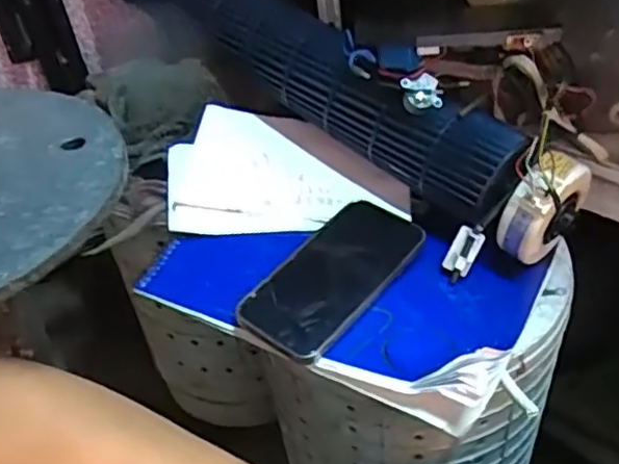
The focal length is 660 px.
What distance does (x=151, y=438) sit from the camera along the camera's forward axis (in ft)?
0.997

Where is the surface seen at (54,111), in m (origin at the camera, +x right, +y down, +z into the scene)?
(-0.146, -0.068, 0.398)

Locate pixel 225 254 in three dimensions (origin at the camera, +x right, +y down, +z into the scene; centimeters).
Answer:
(-7.1, 2.0, 57.5)

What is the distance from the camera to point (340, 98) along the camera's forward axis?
61.1 centimetres

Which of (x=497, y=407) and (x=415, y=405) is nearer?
(x=415, y=405)

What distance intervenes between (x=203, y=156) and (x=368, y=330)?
256 millimetres

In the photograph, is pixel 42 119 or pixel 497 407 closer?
pixel 42 119

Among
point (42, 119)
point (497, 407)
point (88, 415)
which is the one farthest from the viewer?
point (497, 407)

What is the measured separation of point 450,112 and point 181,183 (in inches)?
9.92

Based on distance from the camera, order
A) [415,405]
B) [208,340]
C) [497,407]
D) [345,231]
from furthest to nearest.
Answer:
[208,340] → [345,231] → [497,407] → [415,405]

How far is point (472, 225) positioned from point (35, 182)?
33.2cm

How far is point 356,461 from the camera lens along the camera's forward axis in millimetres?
567

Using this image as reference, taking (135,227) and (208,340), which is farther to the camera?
(208,340)

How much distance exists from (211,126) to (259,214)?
0.139 metres

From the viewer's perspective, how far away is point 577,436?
0.755 meters

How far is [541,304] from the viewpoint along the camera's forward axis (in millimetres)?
518

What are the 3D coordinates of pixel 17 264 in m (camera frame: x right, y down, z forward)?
(-0.120, 0.014, 0.283)

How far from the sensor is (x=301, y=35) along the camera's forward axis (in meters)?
0.662

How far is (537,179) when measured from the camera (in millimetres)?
487

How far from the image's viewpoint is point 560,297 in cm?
52.7

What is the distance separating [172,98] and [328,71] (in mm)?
193

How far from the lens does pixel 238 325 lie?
1.687 feet

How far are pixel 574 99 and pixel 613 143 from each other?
57 mm
